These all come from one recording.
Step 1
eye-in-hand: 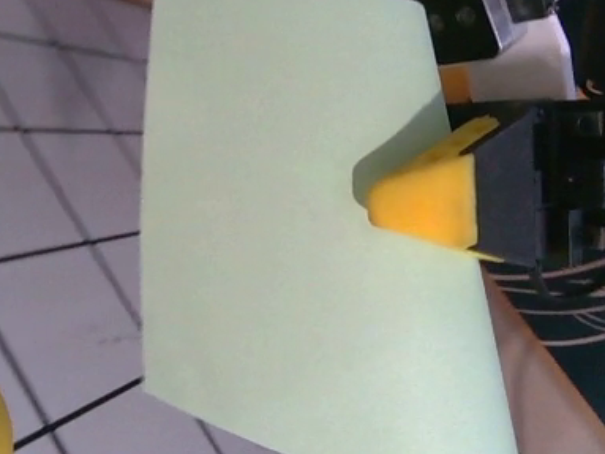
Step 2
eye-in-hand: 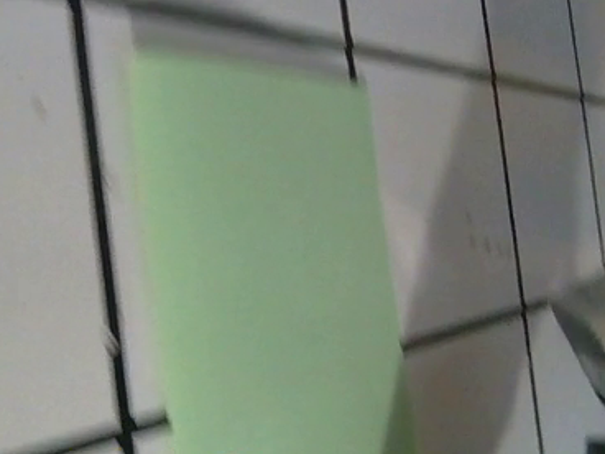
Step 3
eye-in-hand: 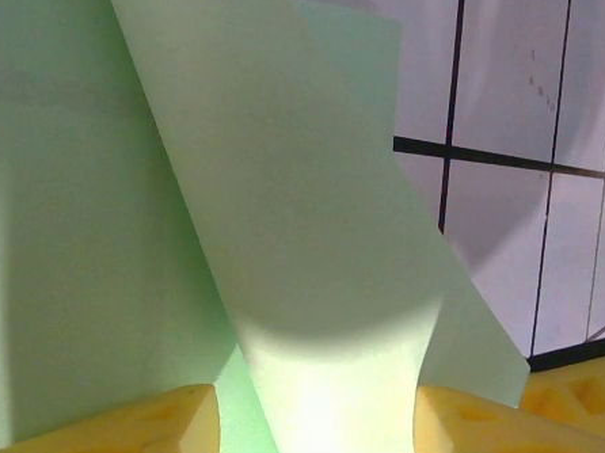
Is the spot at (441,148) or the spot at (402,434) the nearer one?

Between the spot at (441,148) and the spot at (402,434), the lens is nearest to the spot at (402,434).

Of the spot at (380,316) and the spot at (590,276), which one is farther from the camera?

Of the spot at (590,276) and the spot at (380,316), the one with the larger depth is the spot at (590,276).

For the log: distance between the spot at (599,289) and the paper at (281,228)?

As the crow flies, the spot at (599,289) to the paper at (281,228) is 316 millimetres.

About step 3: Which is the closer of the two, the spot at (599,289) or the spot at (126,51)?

Of the spot at (126,51) and the spot at (599,289), the one nearer the lens is the spot at (126,51).

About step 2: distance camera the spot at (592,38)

The range from the camera to the spot at (592,38) is 391 millimetres.

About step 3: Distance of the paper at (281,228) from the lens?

The camera's distance to the paper at (281,228) comes out to 83 millimetres.

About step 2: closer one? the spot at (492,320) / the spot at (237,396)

Between the spot at (237,396) and the spot at (492,320), the nearer to the camera turns out to be the spot at (237,396).

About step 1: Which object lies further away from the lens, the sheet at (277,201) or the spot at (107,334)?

Of the sheet at (277,201) and the spot at (107,334), the one with the larger depth is the spot at (107,334).

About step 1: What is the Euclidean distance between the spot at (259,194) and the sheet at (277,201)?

The spot at (259,194) and the sheet at (277,201) are 7 millimetres apart.

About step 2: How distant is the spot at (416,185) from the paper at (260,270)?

The paper at (260,270) and the spot at (416,185) sit about 85 millimetres from each other.

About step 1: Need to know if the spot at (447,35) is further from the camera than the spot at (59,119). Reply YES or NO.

NO

